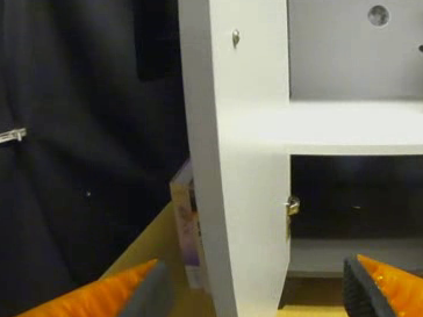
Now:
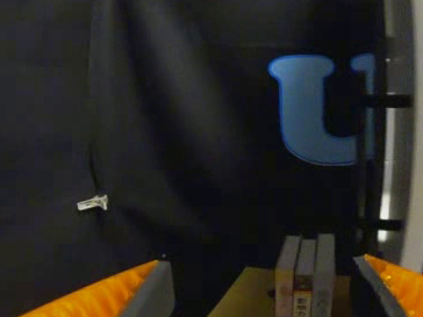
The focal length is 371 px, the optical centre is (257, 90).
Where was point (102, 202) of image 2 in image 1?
[19, 135]
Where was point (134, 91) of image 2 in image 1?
[49, 18]
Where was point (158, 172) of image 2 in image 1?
[75, 101]
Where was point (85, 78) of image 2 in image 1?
[1, 8]
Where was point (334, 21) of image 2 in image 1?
out of view
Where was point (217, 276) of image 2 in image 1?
[144, 214]
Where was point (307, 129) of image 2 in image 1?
hidden
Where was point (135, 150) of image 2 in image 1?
[51, 79]
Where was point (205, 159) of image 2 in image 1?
[120, 85]
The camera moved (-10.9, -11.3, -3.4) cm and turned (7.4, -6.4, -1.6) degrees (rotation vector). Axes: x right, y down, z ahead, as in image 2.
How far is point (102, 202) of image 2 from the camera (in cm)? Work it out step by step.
Same point in image 1: (19, 135)
Lens distortion: too large to triangulate
Depth ≈ 88.2 cm
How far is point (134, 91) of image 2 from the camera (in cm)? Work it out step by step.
Same point in image 1: (49, 18)
Lens distortion: too large to triangulate
Depth ≈ 95.2 cm
